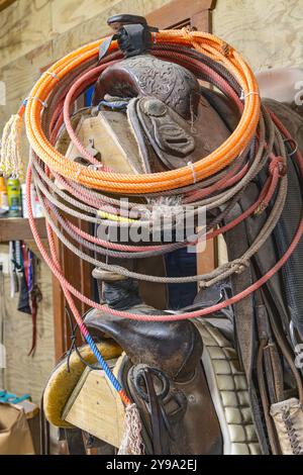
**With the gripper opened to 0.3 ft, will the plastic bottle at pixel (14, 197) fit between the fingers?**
Yes.

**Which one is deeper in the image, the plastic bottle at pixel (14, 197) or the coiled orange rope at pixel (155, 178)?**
plastic bottle

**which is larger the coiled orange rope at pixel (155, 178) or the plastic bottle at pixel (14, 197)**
coiled orange rope

